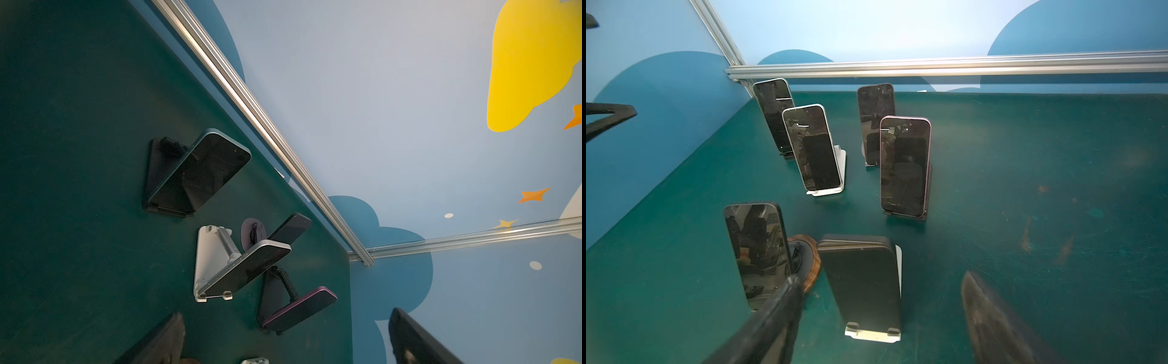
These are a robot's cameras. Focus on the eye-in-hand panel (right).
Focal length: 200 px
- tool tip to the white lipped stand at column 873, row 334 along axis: 8 cm
